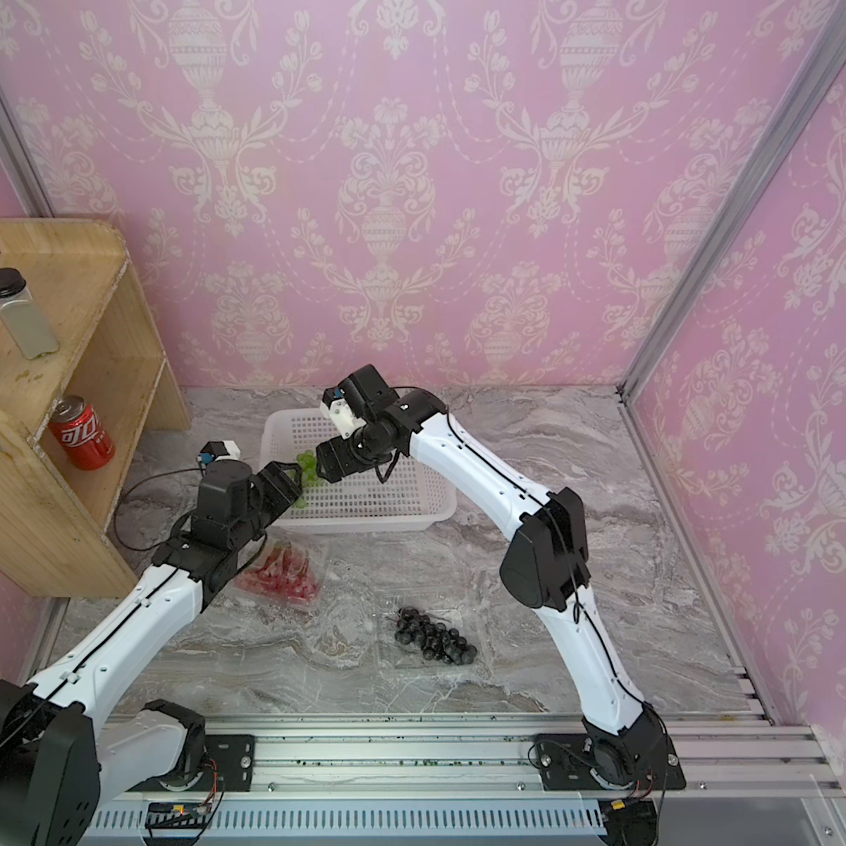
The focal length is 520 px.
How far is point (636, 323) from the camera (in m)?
1.122
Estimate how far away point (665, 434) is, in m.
1.141
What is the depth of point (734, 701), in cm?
81.0
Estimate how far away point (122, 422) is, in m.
0.888
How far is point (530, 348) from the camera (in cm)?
117.5
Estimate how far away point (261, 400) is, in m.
1.215
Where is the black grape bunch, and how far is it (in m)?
(436, 641), 0.833 m
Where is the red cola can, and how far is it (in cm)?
(87, 444), 77.2 cm
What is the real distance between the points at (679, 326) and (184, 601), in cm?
109.0
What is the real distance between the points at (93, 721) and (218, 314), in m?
0.840
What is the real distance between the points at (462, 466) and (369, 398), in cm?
17.9
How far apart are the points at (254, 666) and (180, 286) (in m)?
0.732
